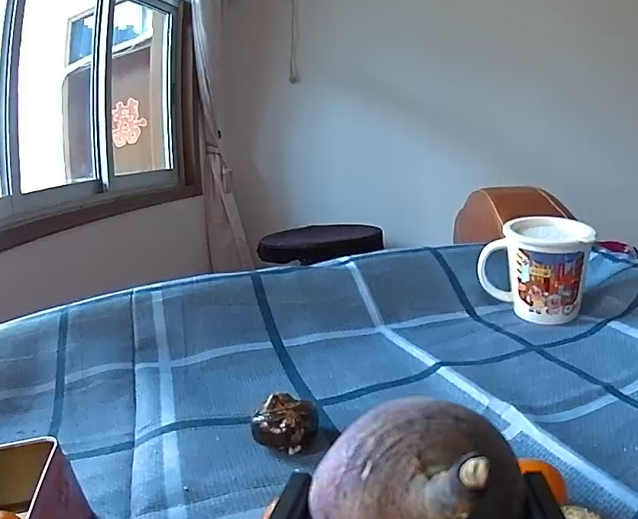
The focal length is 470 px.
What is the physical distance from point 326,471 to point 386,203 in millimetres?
2522

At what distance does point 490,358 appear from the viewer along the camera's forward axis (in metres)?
0.367

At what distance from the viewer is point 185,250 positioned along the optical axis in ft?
7.479

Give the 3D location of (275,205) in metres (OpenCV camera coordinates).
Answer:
(-0.256, -0.312, 2.699)

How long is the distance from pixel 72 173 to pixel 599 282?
180.5cm

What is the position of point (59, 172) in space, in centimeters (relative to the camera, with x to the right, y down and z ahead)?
(-99.6, -37.8, 157.8)

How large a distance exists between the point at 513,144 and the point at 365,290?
7.216 ft

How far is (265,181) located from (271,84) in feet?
1.875

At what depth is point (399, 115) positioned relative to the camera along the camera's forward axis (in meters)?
2.453

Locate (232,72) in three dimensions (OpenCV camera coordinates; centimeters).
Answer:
(-54.4, -111.5, 260.1)

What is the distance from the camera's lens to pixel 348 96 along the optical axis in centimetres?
249.8

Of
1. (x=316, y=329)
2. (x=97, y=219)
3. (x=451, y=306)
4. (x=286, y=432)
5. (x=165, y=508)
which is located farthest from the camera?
(x=97, y=219)

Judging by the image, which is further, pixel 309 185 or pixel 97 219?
pixel 309 185

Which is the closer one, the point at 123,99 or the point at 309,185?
the point at 123,99

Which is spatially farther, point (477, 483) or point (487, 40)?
point (487, 40)

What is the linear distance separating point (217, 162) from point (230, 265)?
561 millimetres

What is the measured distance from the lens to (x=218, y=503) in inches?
8.60

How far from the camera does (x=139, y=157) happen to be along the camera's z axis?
2133 millimetres

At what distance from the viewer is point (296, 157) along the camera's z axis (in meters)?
2.625

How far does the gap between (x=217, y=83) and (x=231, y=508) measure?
96.62 inches

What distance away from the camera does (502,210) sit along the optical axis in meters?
1.397

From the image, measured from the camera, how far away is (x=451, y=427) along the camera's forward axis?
3.54 inches

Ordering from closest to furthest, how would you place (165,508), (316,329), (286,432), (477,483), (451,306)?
(477,483) < (165,508) < (286,432) < (316,329) < (451,306)
